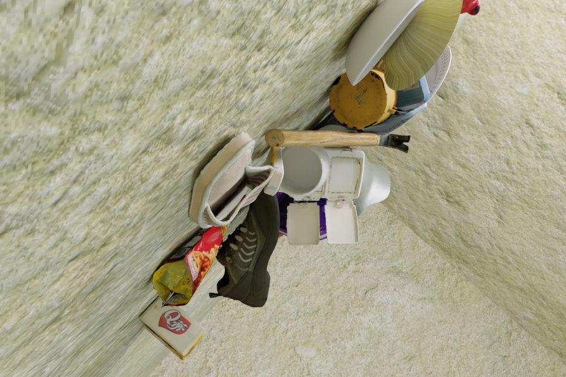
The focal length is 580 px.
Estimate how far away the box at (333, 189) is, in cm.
105.5
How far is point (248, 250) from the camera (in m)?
1.06
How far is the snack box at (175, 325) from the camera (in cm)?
116.2
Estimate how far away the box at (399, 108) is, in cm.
108.2
